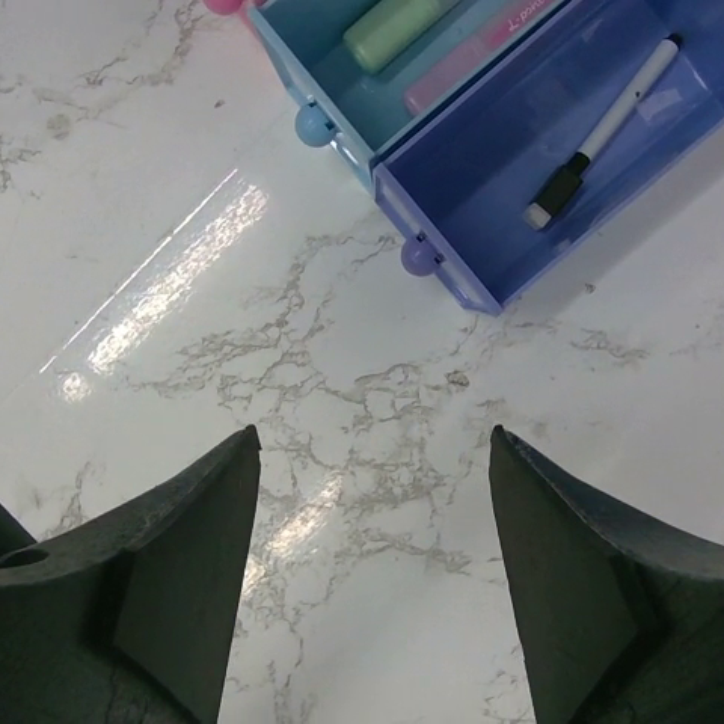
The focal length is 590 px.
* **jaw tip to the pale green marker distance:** 22.0cm
